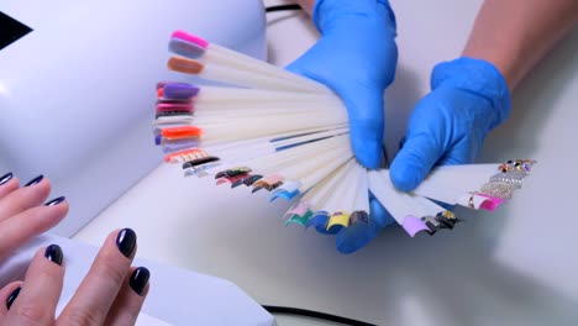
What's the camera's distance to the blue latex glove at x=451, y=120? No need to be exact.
~63cm
